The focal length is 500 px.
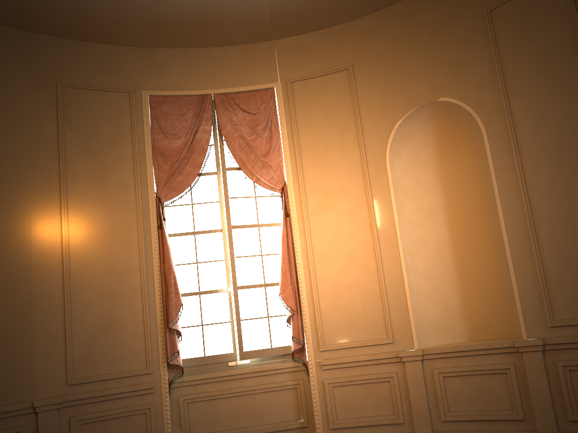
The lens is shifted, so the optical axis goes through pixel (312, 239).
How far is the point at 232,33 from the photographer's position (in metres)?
5.16

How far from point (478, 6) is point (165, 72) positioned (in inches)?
123

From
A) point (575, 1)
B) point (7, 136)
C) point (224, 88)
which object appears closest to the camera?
point (575, 1)

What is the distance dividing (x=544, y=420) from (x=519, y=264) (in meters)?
1.23

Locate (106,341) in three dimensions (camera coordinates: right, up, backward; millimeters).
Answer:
(-1843, -918, -4484)

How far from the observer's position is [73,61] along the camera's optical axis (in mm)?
4882

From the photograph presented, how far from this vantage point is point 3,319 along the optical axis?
4105 mm

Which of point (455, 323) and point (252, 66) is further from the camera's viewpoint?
point (252, 66)

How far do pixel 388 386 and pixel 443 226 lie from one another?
64.9 inches

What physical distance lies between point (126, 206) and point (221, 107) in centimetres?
141

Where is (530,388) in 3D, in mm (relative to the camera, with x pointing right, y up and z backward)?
(1743, -1190, -3988)

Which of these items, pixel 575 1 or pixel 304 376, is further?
pixel 304 376

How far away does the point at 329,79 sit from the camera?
5.17 m

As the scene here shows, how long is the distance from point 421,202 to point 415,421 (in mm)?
2081

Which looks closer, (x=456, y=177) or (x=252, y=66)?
(x=456, y=177)

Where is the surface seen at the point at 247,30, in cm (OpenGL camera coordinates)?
(-66, 215, -514)

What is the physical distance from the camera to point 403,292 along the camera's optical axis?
4.64m

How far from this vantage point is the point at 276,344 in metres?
4.98

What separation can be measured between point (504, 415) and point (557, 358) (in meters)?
0.65

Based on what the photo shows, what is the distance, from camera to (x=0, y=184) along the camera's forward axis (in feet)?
14.1

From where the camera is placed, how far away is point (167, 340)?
459cm

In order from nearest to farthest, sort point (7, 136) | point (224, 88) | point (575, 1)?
point (575, 1) → point (7, 136) → point (224, 88)

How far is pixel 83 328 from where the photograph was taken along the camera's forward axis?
442 cm
